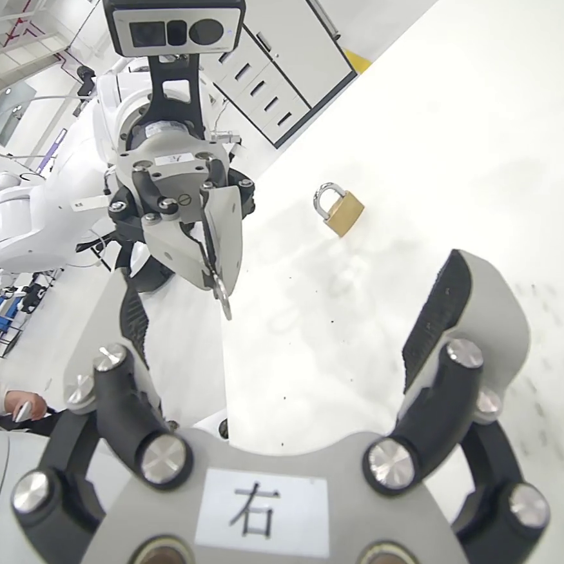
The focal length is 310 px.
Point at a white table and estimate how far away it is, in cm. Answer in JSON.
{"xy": [494, 120], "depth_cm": 28.2}
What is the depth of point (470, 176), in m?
0.27
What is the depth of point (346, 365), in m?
0.27
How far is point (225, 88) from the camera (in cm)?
201.1
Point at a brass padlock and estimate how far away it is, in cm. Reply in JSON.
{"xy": [339, 210], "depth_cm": 34.4}
